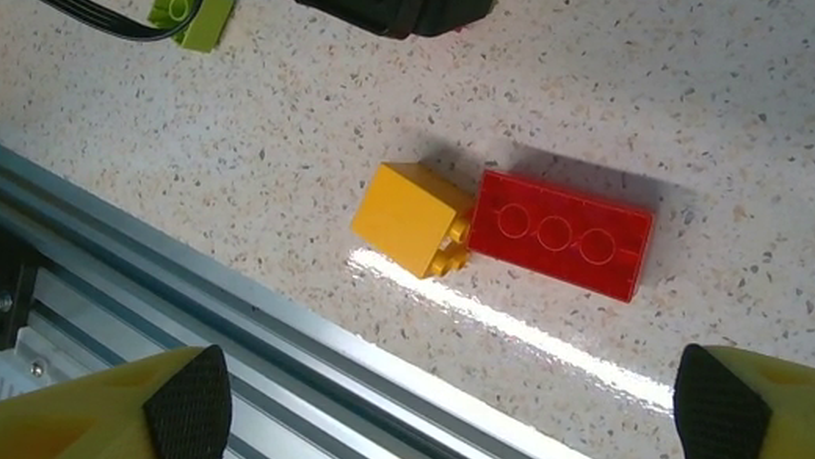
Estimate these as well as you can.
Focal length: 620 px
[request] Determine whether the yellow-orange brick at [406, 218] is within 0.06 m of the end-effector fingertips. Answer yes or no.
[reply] No
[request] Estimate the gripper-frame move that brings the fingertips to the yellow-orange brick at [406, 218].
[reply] Left: 0.016 m, down: 0.057 m, forward: 0.134 m
